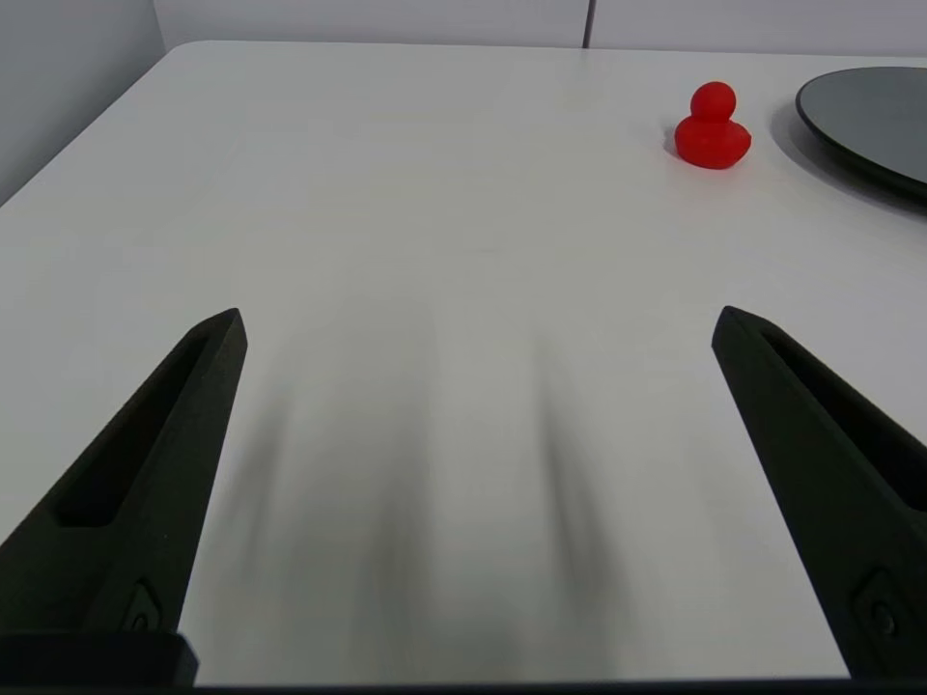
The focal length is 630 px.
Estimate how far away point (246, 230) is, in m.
0.33
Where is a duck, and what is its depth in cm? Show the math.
Location: (711, 131)
Edges: (690, 114), (750, 145)
Size in the image = √((750 - 690)² + (145 - 114)²) = 68 px
Actual size ≈ 4.2 cm
Depth = focal length · actual size / size in the image = 630 · 4.2 / 68 = 38.9 cm
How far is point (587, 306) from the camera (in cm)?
28.9
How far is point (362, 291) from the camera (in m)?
0.29
